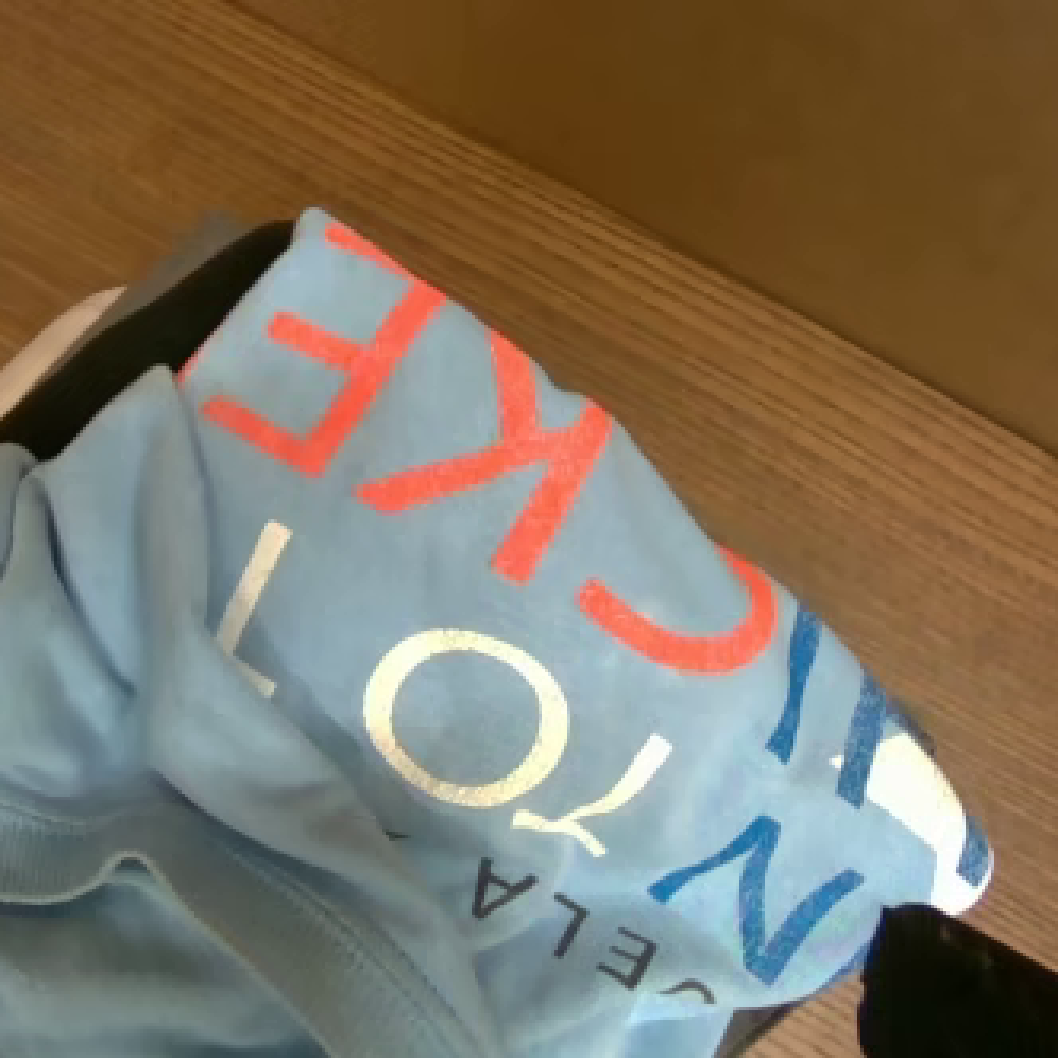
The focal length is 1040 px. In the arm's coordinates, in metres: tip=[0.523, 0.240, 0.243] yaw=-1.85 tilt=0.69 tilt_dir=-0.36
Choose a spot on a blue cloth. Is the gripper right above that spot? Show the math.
Blue cloth: at (352, 782)
Going straight down, the gripper lands at: (339, 881)
Gap right in the image ≈ 0.003 m
Gap up in the image ≈ 0.019 m
Image right, in the arm's axes = (cos(yaw), sin(yaw)) = (cos(-1.85), sin(-1.85)) = (-0.276, -0.961)
Image up, in the arm's axes = (-sin(yaw), cos(yaw)) = (0.961, -0.276)
Move = gap right * image right + gap up * image up = 0.003 * (-0.276, -0.961) + 0.019 * (0.961, -0.276) = (0.017, -0.008) m
Target = tip + move = (0.523, 0.240) + (0.017, -0.008) = (0.540, 0.232) m
Distance to move = sqrt(0.017^2 + (-0.008)^2) = 0.019 m
Lined up (within 0.02 m)? 0.019 < 0.02, so yes
